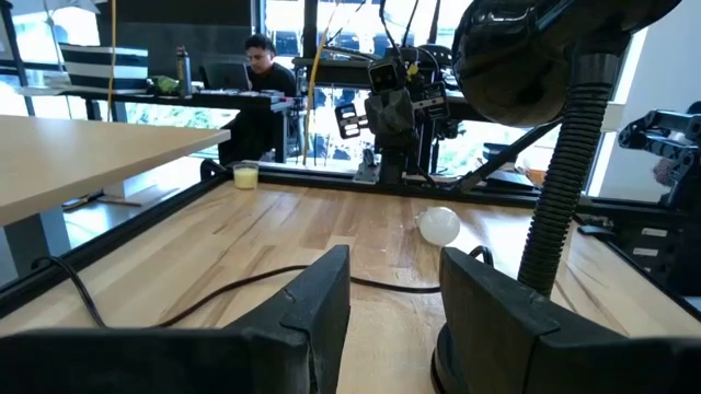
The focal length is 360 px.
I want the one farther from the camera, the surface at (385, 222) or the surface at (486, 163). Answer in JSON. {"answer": "surface at (486, 163)"}
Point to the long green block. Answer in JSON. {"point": null}
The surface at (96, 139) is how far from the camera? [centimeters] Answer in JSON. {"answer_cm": 82.0}
